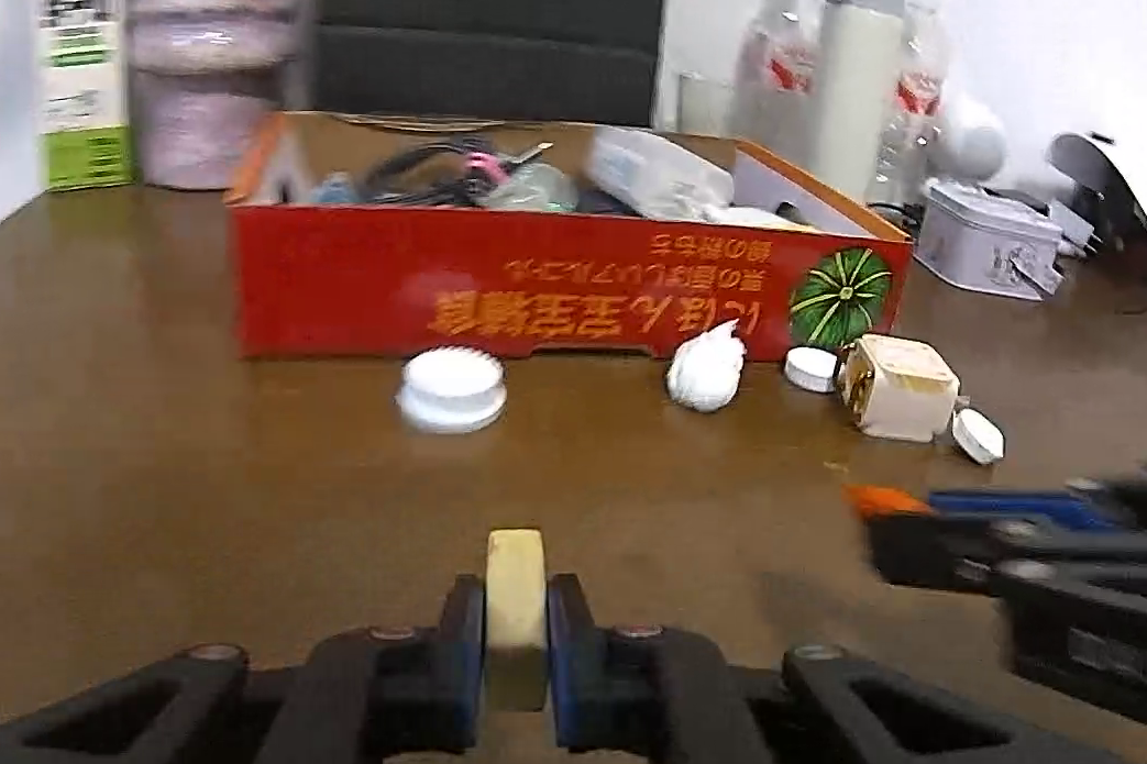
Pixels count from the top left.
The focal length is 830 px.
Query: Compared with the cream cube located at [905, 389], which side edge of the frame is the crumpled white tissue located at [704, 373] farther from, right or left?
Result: Right.
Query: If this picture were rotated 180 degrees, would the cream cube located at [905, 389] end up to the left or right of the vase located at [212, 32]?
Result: Left.
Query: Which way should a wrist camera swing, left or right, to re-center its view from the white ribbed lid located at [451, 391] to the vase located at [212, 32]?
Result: Left.
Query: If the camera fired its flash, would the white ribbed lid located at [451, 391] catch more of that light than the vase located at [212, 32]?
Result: Yes.
